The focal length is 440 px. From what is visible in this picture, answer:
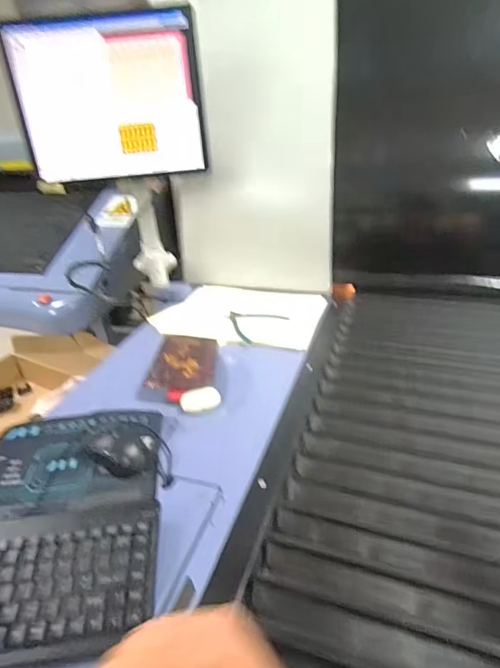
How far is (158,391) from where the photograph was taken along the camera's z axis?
2.474 ft

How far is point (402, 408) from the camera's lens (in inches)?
26.52

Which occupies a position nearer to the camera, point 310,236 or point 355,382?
point 355,382

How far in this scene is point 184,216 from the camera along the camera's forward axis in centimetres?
105.1

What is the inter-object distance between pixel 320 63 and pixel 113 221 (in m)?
1.114

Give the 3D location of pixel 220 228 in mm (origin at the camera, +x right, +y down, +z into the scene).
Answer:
(-69, -245, 1015)

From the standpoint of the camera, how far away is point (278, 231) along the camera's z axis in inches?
39.55

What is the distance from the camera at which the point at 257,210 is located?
98.9cm

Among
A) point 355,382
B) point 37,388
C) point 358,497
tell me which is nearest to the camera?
point 358,497

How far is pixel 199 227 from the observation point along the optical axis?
103.1cm

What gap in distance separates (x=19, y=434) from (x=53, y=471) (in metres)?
0.118

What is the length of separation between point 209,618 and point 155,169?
90.0cm

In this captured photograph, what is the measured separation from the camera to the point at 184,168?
3.033ft

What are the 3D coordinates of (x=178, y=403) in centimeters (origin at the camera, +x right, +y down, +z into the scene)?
(-12.1, 11.6, 73.5)

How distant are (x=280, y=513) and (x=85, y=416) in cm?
34.7

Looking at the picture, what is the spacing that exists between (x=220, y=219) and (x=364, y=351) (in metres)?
0.445

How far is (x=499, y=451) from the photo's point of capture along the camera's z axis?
0.584m

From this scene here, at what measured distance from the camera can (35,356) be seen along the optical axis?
1.385 m

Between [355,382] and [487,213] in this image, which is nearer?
[355,382]

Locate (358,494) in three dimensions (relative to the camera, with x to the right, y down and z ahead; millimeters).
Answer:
(133, 196, 542)

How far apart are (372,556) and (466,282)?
715mm

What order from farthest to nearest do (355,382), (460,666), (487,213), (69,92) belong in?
(487,213) → (69,92) → (355,382) → (460,666)
